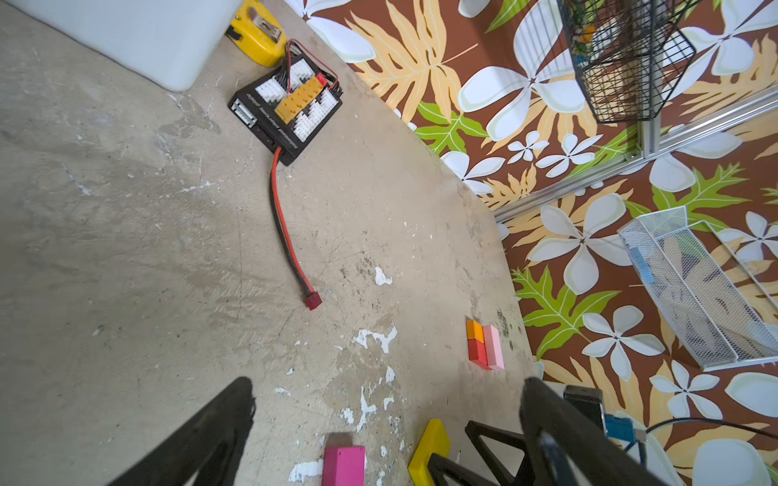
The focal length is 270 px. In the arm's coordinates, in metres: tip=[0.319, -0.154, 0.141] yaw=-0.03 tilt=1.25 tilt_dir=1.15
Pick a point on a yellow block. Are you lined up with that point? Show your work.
Yellow block: pixel (433, 442)
Spot straight below the gripper: (222, 417)
Offset right in the picture: about 0.210 m
Offset up in the picture: about -0.015 m
Picture right, in the arm's axes = (cos(yaw), sin(yaw)) = (cos(-0.03), sin(-0.03)) = (1.000, -0.030)
Picture up, in the arm's axes = (-sin(yaw), cos(yaw)) = (0.030, 1.000)
Move = offset right * picture right + offset up * picture up = 0.210 * (1.000, -0.030) + (-0.015) * (0.030, 1.000) = (0.210, -0.021) m
New position = tip + move = (0.319, -0.154) + (0.210, -0.021) = (0.529, -0.175) m
Distance to move = sqrt(0.210^2 + (-0.021)^2) = 0.211 m
Lined up (within 0.02 m)? 0.211 >= 0.02, so no
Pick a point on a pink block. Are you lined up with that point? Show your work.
Pink block: pixel (344, 459)
Spot straight below the gripper: (222, 417)
Offset right in the picture: about 0.087 m
Offset up in the picture: about -0.022 m
Picture right, in the arm's axes = (cos(yaw), sin(yaw)) = (cos(-0.03), sin(-0.03)) = (1.000, -0.030)
Picture up, in the arm's axes = (-sin(yaw), cos(yaw)) = (0.030, 1.000)
Move = offset right * picture right + offset up * picture up = 0.087 * (1.000, -0.030) + (-0.022) * (0.030, 1.000) = (0.086, -0.025) m
New position = tip + move = (0.319, -0.154) + (0.086, -0.025) = (0.405, -0.179) m
Distance to move = sqrt(0.086^2 + (-0.025)^2) = 0.090 m
Lined up (within 0.02 m)? 0.090 >= 0.02, so no
